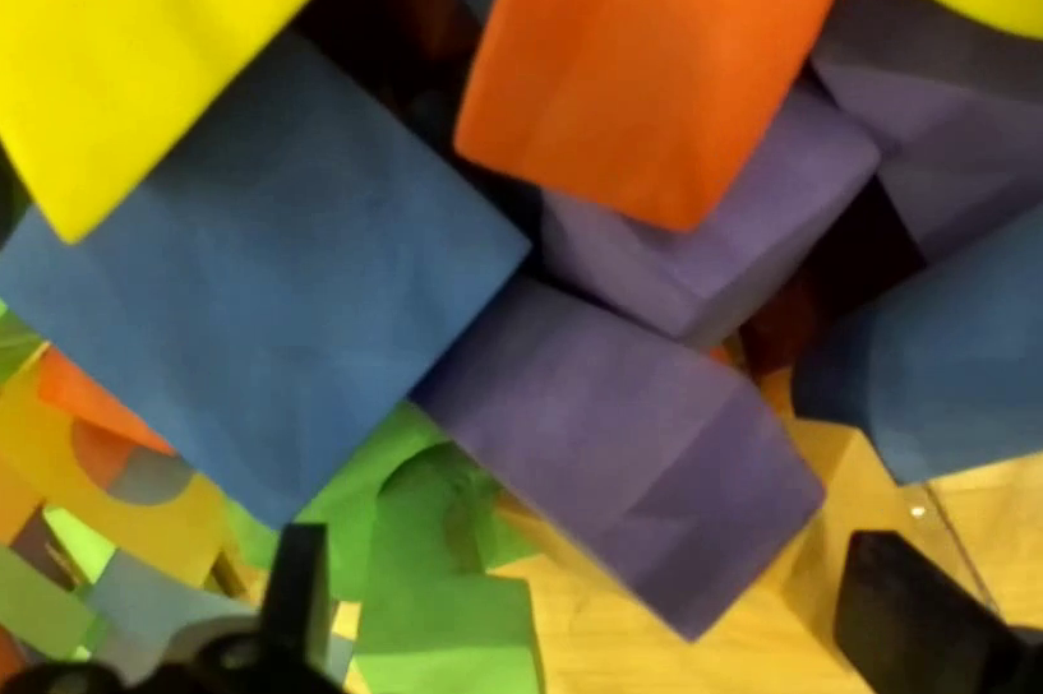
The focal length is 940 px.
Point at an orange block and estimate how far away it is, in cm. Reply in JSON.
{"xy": [626, 89], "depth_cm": 11.6}
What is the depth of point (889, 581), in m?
0.143
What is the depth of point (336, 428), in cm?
17.3
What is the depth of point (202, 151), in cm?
16.2
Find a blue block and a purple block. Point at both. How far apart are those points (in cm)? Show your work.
Blue block: pixel (303, 255), depth ≈ 16.6 cm
Purple block: pixel (626, 434), depth ≈ 15.6 cm
Gap in the image plane ≈ 6.4 cm
Depth gap = 16.6 - 15.6 = 1.0 cm
Total distance = sqrt(gap in the image plane^2 + depth gap^2) = sqrt(6.4^2 + 1.0^2) = 6.5 cm
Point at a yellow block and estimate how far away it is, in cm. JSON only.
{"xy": [98, 73], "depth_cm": 12.6}
